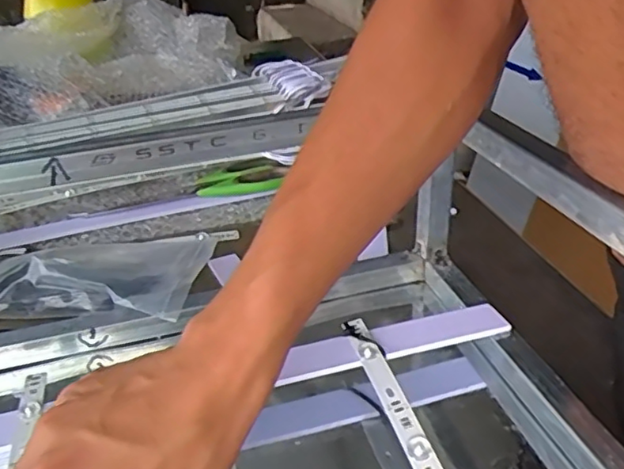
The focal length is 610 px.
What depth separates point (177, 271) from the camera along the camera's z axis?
0.479 m

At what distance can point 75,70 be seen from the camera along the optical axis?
2.779ft

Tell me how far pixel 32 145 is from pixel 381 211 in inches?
22.65

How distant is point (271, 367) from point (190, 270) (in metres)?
0.216

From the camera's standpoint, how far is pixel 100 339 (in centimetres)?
44.5

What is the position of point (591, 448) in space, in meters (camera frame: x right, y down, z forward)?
(0.151, 0.116, 0.335)

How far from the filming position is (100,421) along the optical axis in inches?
10.28

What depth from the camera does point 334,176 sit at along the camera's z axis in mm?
287

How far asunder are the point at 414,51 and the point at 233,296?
0.142 metres

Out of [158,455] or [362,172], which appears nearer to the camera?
[158,455]

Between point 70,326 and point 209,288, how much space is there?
0.348 ft

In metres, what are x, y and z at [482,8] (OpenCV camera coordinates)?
(0.080, -0.106, 0.289)

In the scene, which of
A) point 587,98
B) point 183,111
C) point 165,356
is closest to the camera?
point 587,98

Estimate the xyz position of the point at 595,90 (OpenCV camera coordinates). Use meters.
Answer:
(0.100, -0.051, 0.218)

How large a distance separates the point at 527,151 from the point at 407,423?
0.166m

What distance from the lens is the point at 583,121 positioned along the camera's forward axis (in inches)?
9.59

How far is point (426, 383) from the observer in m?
0.443

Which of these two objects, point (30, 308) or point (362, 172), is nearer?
point (362, 172)

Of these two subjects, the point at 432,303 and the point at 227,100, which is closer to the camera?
the point at 432,303

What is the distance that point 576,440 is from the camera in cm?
34.2

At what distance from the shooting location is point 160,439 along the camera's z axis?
0.256 meters

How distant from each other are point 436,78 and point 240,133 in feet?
0.511

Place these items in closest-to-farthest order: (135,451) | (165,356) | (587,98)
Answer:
(587,98) → (135,451) → (165,356)
